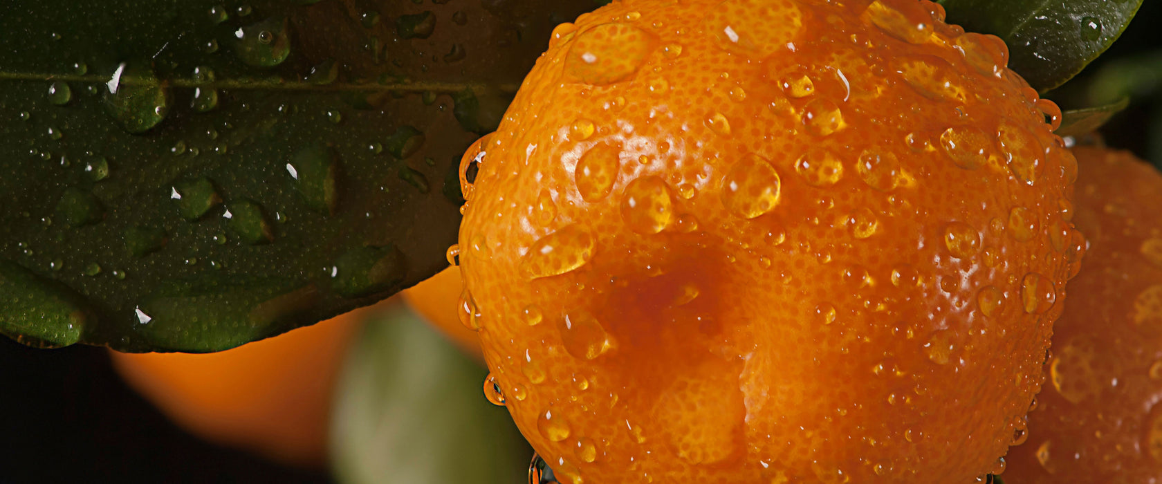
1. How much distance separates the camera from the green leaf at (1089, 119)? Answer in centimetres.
The green leaf at (1089, 119) sits about 8.4 cm away.
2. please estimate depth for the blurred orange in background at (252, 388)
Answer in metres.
Somewhere near 0.115 m.
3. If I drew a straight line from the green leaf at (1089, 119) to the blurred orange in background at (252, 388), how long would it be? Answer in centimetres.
I'd say 8.7 cm.
